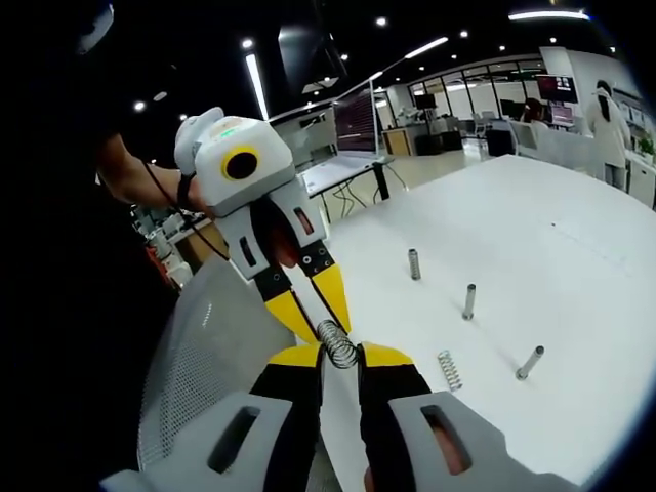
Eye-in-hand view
[request] Tell me how far into the scene the spot at (452, 96) sits, measured from the camera.
[reply] about 4061 mm
[request] Of the spot at (270, 140) and the spot at (245, 292), which has the smaller depth?
[reply] the spot at (270, 140)
[request] I want the one farther from the camera, the spot at (168, 231) or the spot at (439, 249).
[reply] the spot at (168, 231)
[request] what is distance between the spot at (270, 140) and the spot at (245, 292)
[reply] about 279 mm
[request] How far off is the spot at (284, 356) from whoever took this picture?
[reply] about 91 mm
